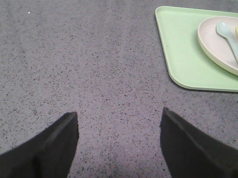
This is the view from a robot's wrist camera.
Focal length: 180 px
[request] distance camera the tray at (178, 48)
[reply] 382 millimetres
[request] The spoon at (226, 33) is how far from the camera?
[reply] 419 millimetres
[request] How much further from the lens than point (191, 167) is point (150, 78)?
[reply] 241 millimetres
